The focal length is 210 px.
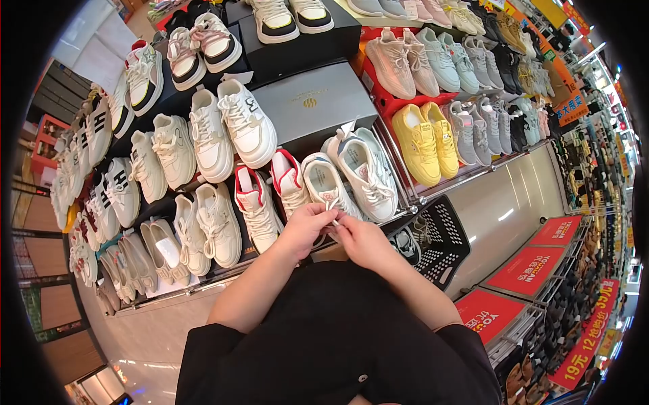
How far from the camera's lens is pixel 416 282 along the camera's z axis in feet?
1.12

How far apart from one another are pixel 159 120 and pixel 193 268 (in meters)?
0.43

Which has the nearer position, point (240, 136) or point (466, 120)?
point (240, 136)

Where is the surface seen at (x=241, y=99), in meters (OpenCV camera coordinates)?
(-0.201, -0.254, 0.392)

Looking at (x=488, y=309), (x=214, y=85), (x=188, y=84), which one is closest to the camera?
(x=188, y=84)

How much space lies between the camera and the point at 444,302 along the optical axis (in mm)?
337

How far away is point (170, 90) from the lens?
37.5cm

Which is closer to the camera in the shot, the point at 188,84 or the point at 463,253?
the point at 188,84

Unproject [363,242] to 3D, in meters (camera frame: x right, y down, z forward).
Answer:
(0.058, 0.054, 0.354)

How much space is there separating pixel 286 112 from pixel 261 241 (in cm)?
34.4

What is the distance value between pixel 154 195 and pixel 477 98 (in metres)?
1.16

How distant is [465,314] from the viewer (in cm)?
109.1

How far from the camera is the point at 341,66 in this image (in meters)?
0.49

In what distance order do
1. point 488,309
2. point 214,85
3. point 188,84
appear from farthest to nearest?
1. point 488,309
2. point 214,85
3. point 188,84

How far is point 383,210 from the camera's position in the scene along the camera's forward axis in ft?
1.55

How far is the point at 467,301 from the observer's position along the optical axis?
1.19 metres

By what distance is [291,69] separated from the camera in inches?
19.19

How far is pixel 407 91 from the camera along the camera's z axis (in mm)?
465

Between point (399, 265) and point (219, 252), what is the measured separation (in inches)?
17.47

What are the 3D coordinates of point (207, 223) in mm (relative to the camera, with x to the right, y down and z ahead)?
(-315, 31, 468)

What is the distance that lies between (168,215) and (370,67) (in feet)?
2.59

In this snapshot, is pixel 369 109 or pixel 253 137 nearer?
pixel 253 137

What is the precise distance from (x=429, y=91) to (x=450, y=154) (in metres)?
0.21
